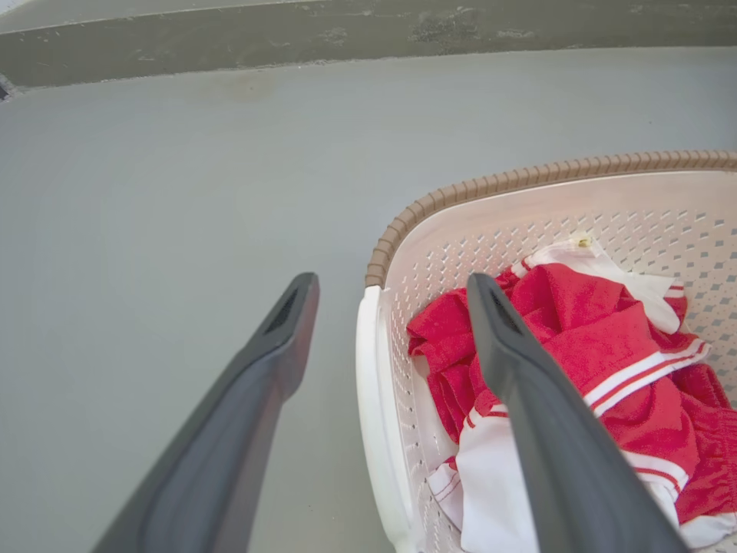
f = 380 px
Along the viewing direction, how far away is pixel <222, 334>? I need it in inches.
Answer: ~13.0 inches
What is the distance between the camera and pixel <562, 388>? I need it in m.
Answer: ~0.069 metres
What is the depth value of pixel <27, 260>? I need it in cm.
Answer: ~37.4 centimetres
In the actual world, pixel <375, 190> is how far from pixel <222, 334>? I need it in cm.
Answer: ~20.0 centimetres
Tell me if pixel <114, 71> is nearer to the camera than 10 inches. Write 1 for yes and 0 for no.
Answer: 0
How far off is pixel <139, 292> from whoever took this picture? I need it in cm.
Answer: ~35.2 centimetres
